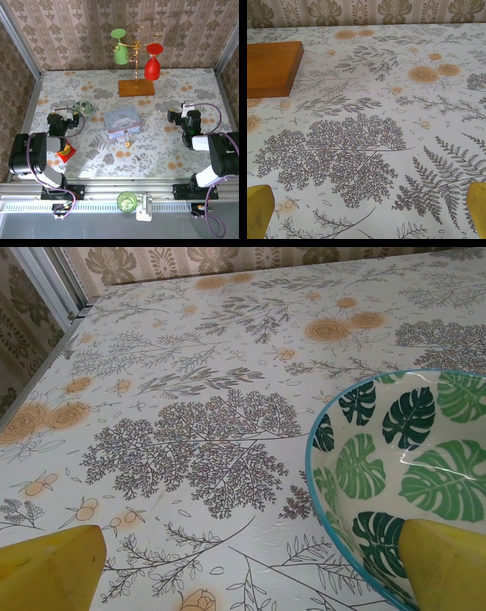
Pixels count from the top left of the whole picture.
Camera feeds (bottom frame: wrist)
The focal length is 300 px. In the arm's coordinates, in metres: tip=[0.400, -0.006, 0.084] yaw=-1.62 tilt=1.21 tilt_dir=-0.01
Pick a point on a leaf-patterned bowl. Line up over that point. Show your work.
Leaf-patterned bowl: pixel (403, 474)
Going straight down, the gripper lands at: (265, 594)
Offset right in the picture ≈ 0.080 m
Offset up in the picture ≈ 0.054 m
Picture right, in the arm's axes = (cos(yaw), sin(yaw)) = (cos(-1.62), sin(-1.62)) = (-0.049, -0.999)
Picture up, in the arm's axes = (-sin(yaw), cos(yaw)) = (0.999, -0.049)
Move = offset right * picture right + offset up * picture up = 0.080 * (-0.049, -0.999) + 0.054 * (0.999, -0.049) = (0.050, -0.083) m
New position = tip + move = (0.400, -0.006) + (0.050, -0.083) = (0.450, -0.089) m
Distance to move = sqrt(0.050^2 + (-0.083)^2) = 0.097 m
Lined up before the move (within 0.02 m)? 0.097 >= 0.02, so no
